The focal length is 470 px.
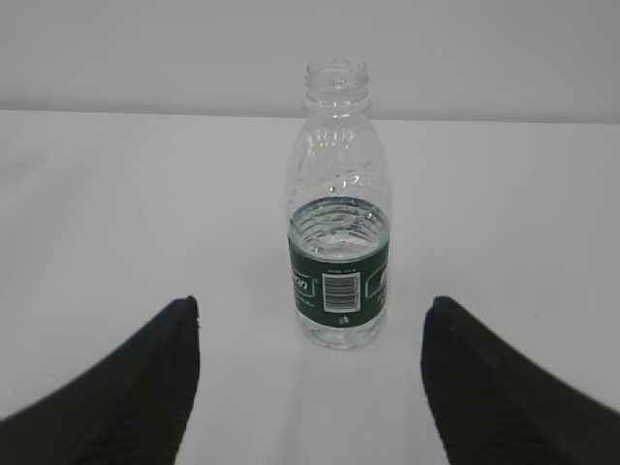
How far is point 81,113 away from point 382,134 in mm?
382

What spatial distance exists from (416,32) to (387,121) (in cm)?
9.9

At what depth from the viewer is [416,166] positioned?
18.52 inches

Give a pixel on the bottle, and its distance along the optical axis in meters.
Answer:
[340, 224], 0.251 meters

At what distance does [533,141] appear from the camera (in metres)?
0.50

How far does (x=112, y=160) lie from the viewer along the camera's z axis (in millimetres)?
509

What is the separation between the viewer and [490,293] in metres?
0.33

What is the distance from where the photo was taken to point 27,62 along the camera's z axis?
61.3 cm

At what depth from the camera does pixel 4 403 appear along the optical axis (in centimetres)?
28.0

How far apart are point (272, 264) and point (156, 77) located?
1.164ft

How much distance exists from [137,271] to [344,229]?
19.3cm

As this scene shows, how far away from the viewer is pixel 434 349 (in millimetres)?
110

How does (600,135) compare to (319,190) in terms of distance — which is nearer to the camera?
(319,190)

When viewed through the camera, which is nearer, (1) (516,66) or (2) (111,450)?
(2) (111,450)

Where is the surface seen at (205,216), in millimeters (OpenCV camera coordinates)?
(-94, 1, 420)

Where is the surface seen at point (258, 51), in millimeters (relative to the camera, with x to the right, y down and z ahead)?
(-63, -191, 558)

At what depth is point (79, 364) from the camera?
0.30 metres

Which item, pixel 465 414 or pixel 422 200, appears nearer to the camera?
pixel 465 414
